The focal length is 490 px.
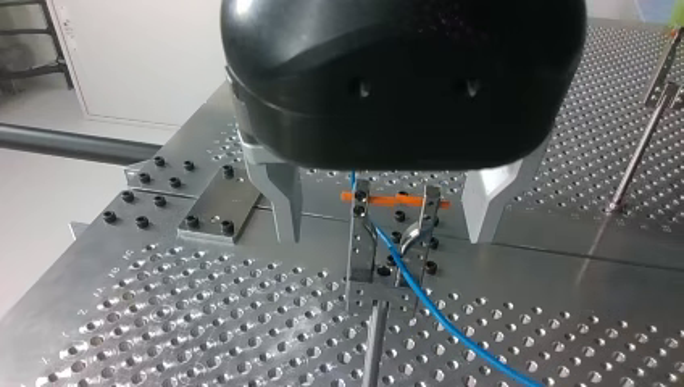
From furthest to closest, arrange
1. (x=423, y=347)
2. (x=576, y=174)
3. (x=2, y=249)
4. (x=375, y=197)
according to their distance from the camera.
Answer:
(x=2, y=249), (x=576, y=174), (x=423, y=347), (x=375, y=197)

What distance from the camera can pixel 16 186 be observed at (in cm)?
161.0

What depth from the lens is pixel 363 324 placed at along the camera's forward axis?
0.34 metres

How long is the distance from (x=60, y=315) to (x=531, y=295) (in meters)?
0.34

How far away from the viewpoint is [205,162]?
49.4 cm

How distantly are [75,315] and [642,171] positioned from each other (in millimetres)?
538

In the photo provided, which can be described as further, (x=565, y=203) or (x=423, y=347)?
(x=565, y=203)

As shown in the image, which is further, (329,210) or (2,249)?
(2,249)

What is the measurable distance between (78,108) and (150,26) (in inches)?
23.23

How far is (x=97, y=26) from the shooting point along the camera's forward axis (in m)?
1.67

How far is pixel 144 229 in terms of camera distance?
41.1cm

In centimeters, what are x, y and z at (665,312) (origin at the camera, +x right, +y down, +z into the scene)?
(23.5, 7.6, 36.3)

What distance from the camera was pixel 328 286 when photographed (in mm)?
371

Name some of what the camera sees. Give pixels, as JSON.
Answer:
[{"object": "cable", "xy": [428, 307]}]

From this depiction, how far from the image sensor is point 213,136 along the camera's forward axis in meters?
0.54

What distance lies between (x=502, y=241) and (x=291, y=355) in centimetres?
20.7

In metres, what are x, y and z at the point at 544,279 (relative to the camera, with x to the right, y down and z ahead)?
(0.154, 0.055, 0.384)

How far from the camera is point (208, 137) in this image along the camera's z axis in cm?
53.3
